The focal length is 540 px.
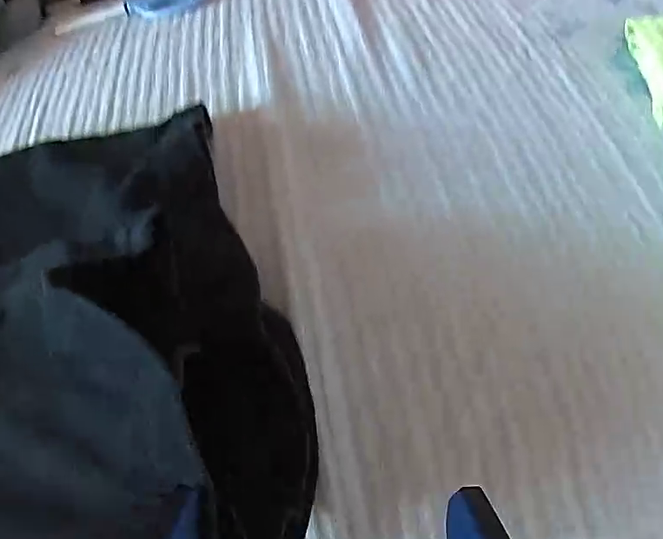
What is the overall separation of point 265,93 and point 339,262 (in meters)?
0.125

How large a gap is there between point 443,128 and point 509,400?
148 millimetres

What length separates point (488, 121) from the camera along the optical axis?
27.6 cm

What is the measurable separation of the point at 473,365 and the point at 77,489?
16.6 cm

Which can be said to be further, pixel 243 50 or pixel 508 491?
pixel 243 50

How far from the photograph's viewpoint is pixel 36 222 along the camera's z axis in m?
0.255

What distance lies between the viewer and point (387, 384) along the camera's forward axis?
0.670 feet

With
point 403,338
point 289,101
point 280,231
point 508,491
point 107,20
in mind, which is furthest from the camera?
point 107,20

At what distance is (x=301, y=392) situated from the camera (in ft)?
0.648

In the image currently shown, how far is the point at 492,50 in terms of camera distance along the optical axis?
310 millimetres

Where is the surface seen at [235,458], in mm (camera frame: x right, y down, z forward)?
(-33, 65, 176)

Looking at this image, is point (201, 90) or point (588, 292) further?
point (201, 90)

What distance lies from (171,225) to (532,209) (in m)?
0.164

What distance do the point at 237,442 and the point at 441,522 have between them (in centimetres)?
7.9

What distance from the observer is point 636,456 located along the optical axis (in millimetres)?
179

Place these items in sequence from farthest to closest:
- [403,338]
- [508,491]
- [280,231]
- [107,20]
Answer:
[107,20], [280,231], [403,338], [508,491]

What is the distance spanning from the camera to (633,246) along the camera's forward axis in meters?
0.230

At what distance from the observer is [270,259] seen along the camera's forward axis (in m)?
0.238

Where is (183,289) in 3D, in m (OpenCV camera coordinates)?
(-0.056, 0.007, 0.201)

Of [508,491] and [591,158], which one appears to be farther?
[591,158]

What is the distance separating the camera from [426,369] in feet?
0.678

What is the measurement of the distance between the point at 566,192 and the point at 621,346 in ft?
0.273

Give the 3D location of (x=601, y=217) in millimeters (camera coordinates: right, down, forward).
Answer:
(131, -29, 239)
